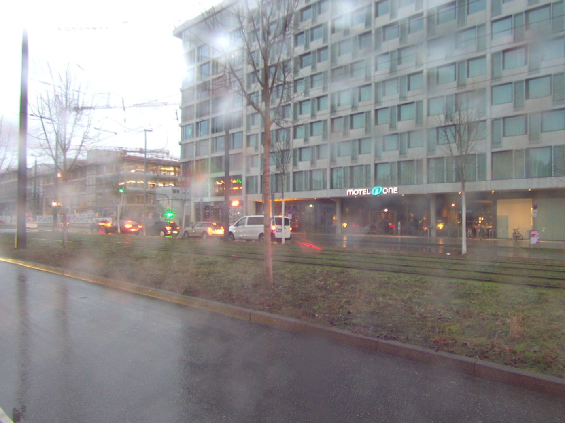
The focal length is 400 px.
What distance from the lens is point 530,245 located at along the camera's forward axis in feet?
87.7

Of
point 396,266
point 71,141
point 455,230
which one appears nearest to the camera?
point 396,266

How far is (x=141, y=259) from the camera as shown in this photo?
13976 millimetres

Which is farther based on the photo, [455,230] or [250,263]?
[455,230]

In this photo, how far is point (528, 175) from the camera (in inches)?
1274

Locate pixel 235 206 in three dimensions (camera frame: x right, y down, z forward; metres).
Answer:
(-6.88, -0.79, 60.07)

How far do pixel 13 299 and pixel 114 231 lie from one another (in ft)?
100

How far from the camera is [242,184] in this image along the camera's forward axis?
56.1m

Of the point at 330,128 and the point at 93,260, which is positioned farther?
the point at 330,128

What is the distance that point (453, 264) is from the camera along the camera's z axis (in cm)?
1162

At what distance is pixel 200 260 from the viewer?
1307 cm

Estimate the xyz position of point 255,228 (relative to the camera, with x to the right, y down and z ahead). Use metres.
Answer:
(-1.78, 1.10, 26.83)

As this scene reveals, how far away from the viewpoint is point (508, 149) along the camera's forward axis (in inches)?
1307

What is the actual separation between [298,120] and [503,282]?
17.3ft

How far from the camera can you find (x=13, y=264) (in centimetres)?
1321

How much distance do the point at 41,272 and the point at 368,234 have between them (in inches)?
1460

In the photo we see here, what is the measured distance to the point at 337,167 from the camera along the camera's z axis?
45256 mm

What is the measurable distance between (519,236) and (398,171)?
12.4 metres

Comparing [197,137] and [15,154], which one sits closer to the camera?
[15,154]

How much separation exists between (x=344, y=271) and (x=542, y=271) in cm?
514

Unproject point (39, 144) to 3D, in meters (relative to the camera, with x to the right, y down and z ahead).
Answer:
(-8.00, -2.15, 13.63)

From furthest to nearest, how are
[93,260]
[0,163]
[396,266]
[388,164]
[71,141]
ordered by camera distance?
[388,164] → [0,163] → [71,141] → [93,260] → [396,266]

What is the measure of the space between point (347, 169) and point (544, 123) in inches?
746
